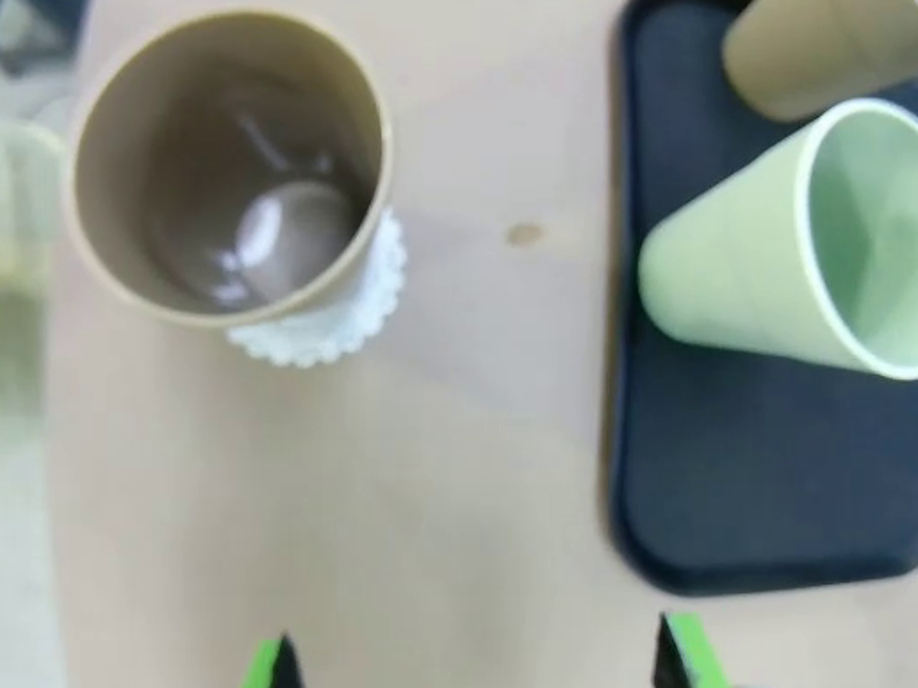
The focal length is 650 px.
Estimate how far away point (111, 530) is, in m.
0.308
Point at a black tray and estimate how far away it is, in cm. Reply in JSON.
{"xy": [769, 473], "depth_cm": 32.0}
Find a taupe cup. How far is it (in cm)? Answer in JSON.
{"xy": [230, 175], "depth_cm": 24.5}
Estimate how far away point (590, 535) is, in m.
0.321
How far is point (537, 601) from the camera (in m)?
0.323
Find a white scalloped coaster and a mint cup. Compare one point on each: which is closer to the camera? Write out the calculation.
White scalloped coaster: at (309, 339), depth ≈ 30.1 cm
Mint cup: at (833, 255), depth ≈ 22.2 cm
Compare the depths: 22.2 < 30.1
Answer: mint cup
